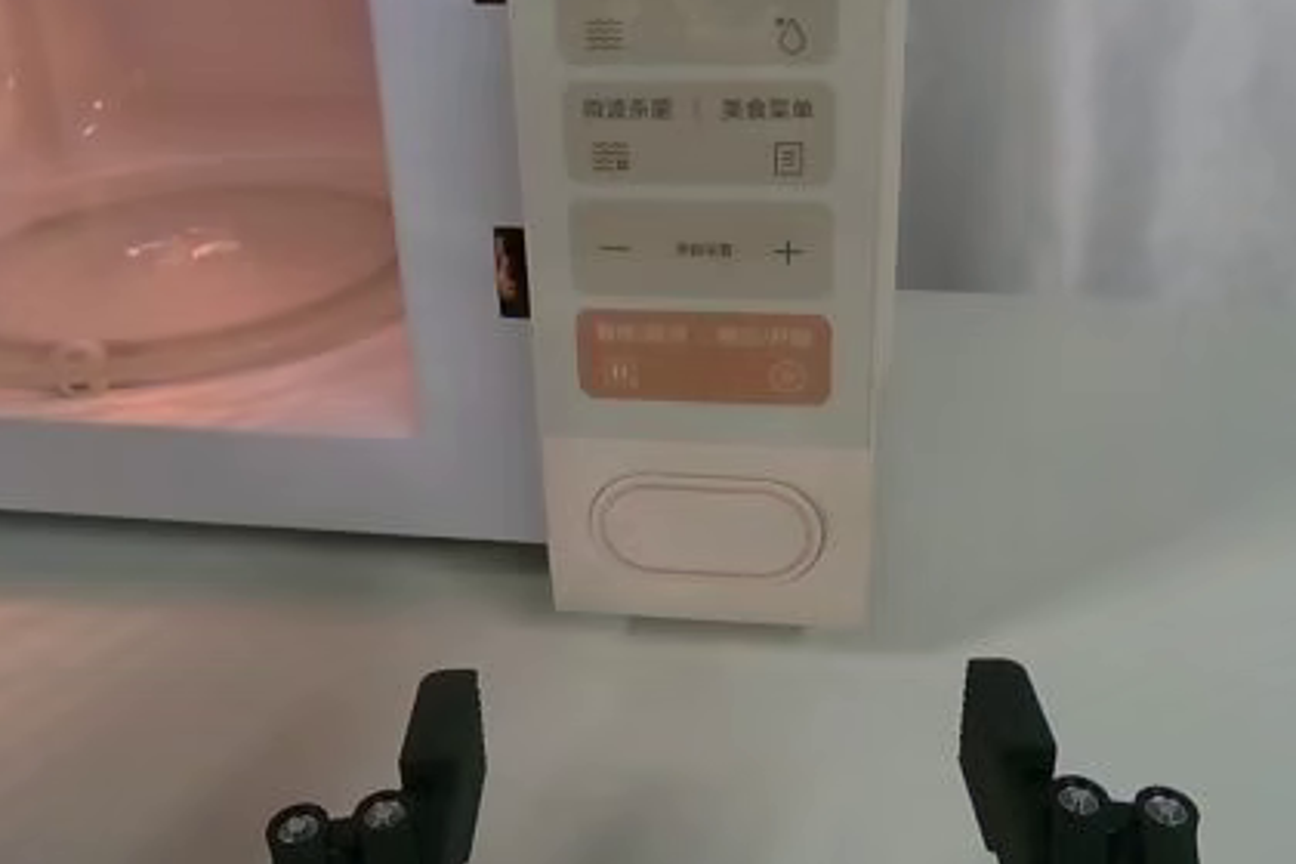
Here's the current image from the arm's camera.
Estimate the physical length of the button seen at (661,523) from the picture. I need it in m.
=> 0.056 m.
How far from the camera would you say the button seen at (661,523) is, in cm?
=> 30.0 cm.
